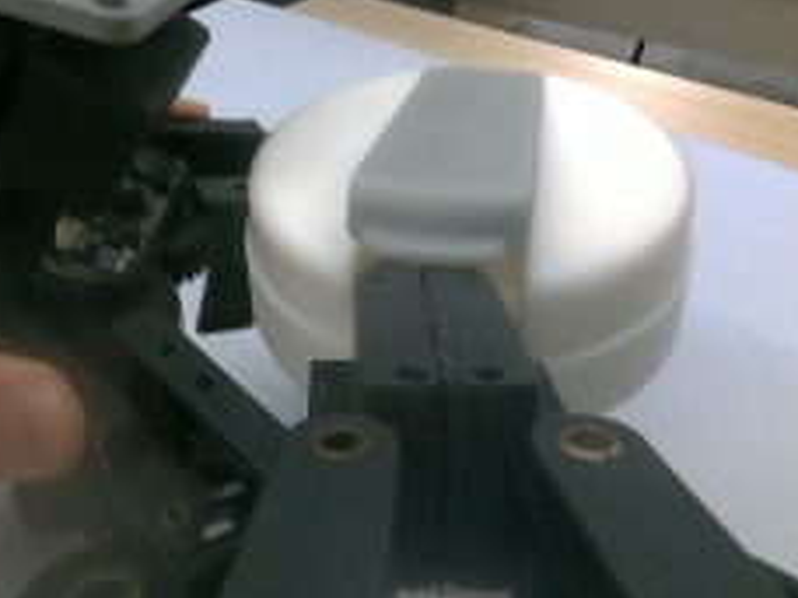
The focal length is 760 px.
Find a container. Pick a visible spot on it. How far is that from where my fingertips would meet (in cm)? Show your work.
Where the fingertips would meet: pixel (409, 316), depth ≈ 11.2 cm
Container: pixel (607, 236), depth ≈ 11.6 cm
Ahead = object depth - fingertip depth = 11.6 - 11.2 = 0.4 cm
Right of the fingertips ≈ 3.1 cm
Down from the fingertips ≈ -1.2 cm
Distance = sqrt(ahead^2 + right^2 + down^2) = sqrt(0.4^2 + 3.1^2 + (-1.2)^2) = 3.3 cm
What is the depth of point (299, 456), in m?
0.067
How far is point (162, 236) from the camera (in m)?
0.160
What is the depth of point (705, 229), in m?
0.306
